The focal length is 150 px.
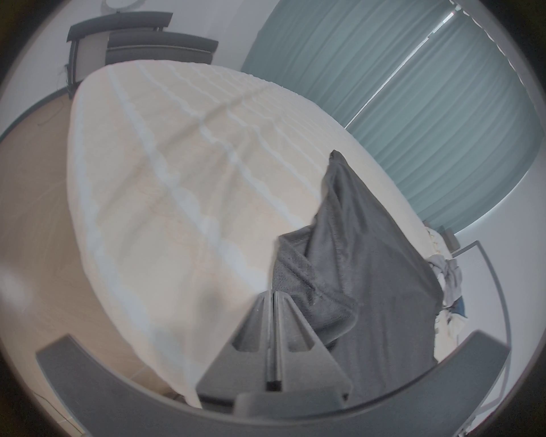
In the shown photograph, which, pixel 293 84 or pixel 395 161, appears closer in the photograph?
pixel 395 161

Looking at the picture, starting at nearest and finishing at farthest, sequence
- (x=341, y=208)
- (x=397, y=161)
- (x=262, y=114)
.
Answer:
(x=341, y=208), (x=262, y=114), (x=397, y=161)

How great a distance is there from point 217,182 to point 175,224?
2.18 inches

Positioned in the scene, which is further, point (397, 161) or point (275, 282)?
point (397, 161)

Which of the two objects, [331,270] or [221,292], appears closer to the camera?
[221,292]

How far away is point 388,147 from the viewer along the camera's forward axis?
110.1 cm

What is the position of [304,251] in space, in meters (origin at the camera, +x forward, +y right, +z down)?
(0.143, 0.031, 0.033)

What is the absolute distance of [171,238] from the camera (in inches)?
3.54

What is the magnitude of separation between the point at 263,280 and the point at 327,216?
12.0cm

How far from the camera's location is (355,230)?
0.681 feet

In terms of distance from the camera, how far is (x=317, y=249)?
14.7 cm

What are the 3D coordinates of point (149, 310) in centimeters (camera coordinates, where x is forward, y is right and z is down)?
(6.3, -7.4, 5.5)

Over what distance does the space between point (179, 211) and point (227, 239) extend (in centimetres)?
4.3

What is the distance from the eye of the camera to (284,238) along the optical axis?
0.136 m

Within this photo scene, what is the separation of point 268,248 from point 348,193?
0.201 meters

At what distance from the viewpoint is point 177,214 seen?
10.0 cm

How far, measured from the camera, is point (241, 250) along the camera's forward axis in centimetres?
11.2

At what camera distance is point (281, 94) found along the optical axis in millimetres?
531

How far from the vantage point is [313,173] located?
0.237 metres

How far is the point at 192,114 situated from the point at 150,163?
0.365 feet

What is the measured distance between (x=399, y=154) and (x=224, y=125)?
1.620 m

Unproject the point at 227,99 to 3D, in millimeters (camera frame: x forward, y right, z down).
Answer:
(240, -90, -240)

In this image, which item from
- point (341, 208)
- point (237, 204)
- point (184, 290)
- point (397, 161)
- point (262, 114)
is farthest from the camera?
point (397, 161)
